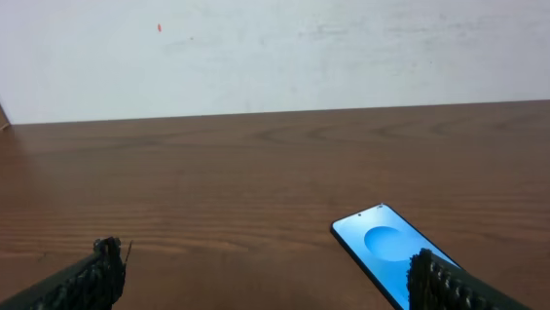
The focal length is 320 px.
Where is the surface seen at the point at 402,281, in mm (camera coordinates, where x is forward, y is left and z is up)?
(270, -109, -108)

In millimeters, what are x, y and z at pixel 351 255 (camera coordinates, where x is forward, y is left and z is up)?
(304, -74, -97)

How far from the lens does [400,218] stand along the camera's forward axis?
335 mm

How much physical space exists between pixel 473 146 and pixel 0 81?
831 millimetres

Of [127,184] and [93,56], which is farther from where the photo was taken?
[93,56]

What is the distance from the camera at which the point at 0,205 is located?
1.308 feet

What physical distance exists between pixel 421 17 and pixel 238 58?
0.319 metres

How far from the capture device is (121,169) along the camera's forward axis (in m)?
0.462

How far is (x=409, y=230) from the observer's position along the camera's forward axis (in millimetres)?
320

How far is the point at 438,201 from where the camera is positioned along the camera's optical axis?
0.370m

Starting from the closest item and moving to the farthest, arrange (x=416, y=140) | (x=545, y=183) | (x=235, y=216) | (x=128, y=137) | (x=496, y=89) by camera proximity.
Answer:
(x=235, y=216) < (x=545, y=183) < (x=416, y=140) < (x=128, y=137) < (x=496, y=89)

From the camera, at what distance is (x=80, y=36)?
54.4 cm

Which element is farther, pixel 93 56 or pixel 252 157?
pixel 93 56

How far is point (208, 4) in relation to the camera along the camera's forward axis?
52.1 cm

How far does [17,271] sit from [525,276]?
477 millimetres

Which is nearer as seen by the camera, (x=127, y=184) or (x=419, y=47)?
(x=127, y=184)

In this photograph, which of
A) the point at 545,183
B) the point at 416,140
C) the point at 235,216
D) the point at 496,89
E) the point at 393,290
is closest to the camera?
the point at 393,290

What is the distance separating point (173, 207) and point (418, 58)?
48.6 centimetres

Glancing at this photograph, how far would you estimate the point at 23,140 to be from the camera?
0.560 metres

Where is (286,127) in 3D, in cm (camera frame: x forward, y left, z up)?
(55.8, -2.0, 4.9)

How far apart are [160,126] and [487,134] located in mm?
557

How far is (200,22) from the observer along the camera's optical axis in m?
0.535

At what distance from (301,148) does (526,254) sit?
11.50 inches
